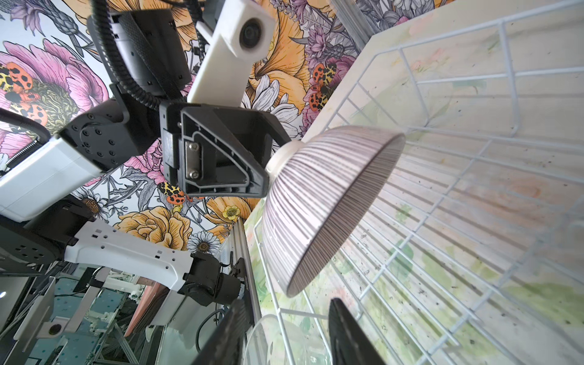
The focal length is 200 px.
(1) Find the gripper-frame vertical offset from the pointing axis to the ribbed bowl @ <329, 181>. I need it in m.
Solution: Up by 0.052 m
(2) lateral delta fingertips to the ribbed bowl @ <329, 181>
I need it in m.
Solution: Right by 0.020 m
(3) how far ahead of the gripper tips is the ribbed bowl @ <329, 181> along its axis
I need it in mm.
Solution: 18 mm
